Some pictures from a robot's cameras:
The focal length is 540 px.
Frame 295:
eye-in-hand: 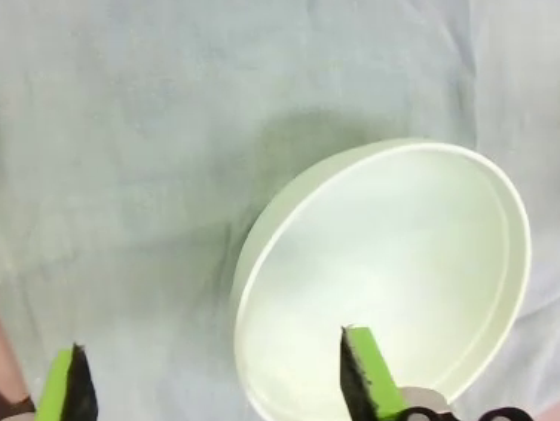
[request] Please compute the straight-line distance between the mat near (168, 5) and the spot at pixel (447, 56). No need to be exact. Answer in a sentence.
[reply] The Euclidean distance from the mat near (168, 5) to the spot at pixel (447, 56) measures 114 mm.
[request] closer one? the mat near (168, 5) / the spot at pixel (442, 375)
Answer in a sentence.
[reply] Comparing the mat near (168, 5) and the spot at pixel (442, 375), the smaller distance from the camera belongs to the mat near (168, 5).
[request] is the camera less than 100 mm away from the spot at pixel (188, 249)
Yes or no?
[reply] no
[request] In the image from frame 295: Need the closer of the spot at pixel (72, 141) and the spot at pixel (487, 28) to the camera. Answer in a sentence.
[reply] Comparing how far the spot at pixel (72, 141) and the spot at pixel (487, 28) are from the camera, the nearer is the spot at pixel (72, 141).
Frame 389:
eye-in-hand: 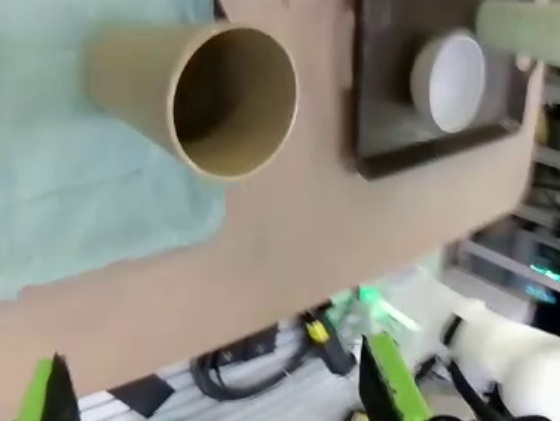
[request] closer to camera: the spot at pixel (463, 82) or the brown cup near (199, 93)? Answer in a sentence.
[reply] Comparing how far the spot at pixel (463, 82) and the brown cup near (199, 93) are from the camera, the nearer is the brown cup near (199, 93).
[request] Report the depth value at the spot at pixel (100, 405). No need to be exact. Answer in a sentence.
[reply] The distance between the lens and the spot at pixel (100, 405) is 676 mm.
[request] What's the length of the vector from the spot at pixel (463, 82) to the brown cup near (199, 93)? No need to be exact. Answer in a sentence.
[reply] A straight line from the spot at pixel (463, 82) to the brown cup near (199, 93) would be 379 mm long.
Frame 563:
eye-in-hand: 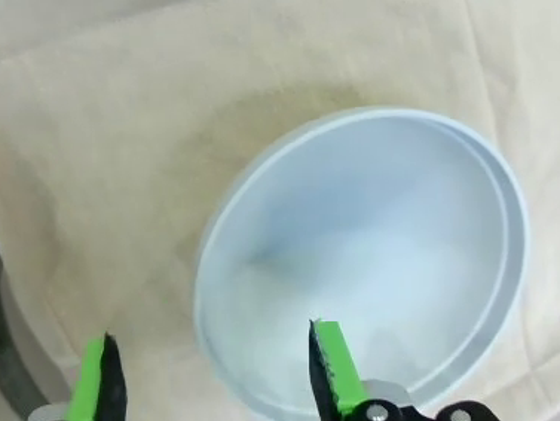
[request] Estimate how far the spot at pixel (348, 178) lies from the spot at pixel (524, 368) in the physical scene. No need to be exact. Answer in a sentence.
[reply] A straight line from the spot at pixel (524, 368) to the spot at pixel (348, 178) would be 180 mm long.
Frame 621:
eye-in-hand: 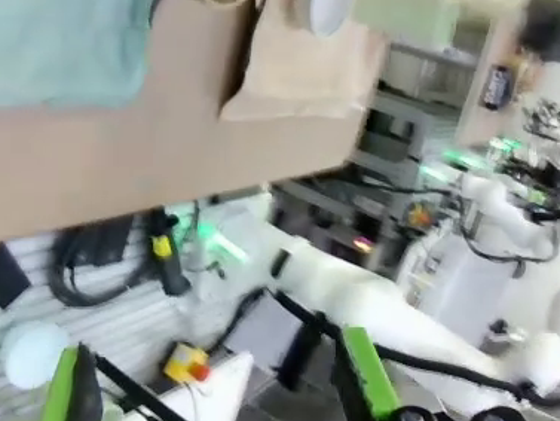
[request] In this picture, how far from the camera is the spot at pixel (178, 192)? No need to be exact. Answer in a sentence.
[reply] As far as I can tell, the spot at pixel (178, 192) is 701 mm from the camera.
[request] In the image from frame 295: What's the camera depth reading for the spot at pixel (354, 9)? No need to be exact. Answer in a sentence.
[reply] Looking through the camera, the spot at pixel (354, 9) is about 186 mm away.
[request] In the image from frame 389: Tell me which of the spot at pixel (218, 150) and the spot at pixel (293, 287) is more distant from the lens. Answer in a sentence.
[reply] Of the spot at pixel (218, 150) and the spot at pixel (293, 287), the one with the larger depth is the spot at pixel (293, 287).
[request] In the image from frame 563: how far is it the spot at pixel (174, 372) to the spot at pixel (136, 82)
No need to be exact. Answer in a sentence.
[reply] From the spot at pixel (174, 372) to the spot at pixel (136, 82) it is 120 mm.
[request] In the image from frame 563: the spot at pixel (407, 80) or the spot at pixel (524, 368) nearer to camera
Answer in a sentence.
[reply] Between the spot at pixel (407, 80) and the spot at pixel (524, 368), the lens is nearest to the spot at pixel (407, 80).
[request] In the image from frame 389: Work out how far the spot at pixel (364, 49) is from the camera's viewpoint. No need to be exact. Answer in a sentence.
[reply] The image puts the spot at pixel (364, 49) at a depth of 541 mm.
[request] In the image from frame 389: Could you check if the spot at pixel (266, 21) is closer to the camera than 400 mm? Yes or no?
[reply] no
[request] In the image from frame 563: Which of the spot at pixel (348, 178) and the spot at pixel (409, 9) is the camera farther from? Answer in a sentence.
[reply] Of the two, the spot at pixel (348, 178) and the spot at pixel (409, 9), the farther is the spot at pixel (409, 9).
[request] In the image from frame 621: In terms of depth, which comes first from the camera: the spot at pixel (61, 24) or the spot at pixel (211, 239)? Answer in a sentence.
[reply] For the spot at pixel (61, 24) versus the spot at pixel (211, 239), closer to the camera is the spot at pixel (61, 24).
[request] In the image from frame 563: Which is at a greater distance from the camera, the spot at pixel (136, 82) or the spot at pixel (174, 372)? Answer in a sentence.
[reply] Between the spot at pixel (136, 82) and the spot at pixel (174, 372), the more distant from the lens is the spot at pixel (174, 372).
